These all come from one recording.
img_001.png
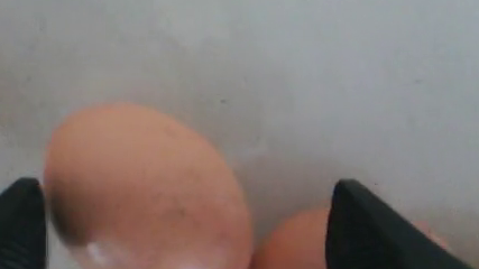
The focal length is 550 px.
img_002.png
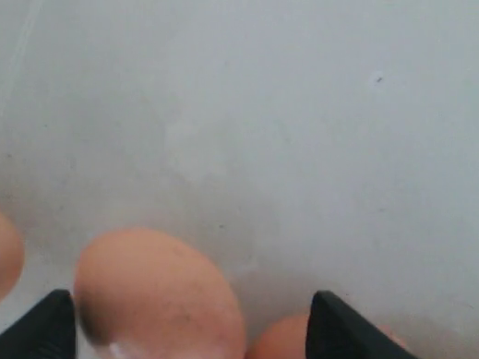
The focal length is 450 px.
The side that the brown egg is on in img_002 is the left.
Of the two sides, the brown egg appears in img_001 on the left.
